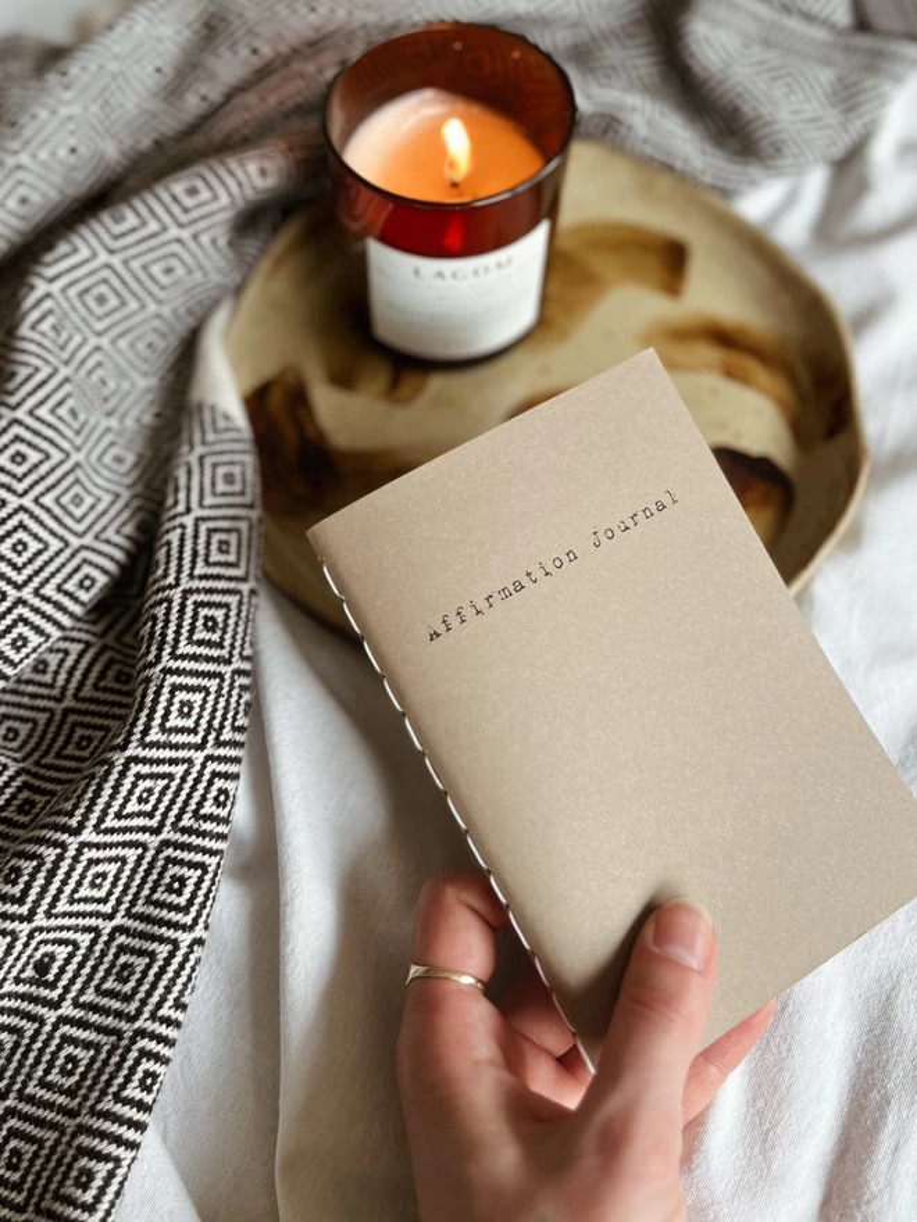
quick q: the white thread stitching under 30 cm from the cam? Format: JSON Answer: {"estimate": false}
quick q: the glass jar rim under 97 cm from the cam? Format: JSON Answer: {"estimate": true}
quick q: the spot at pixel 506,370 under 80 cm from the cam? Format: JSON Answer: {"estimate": true}
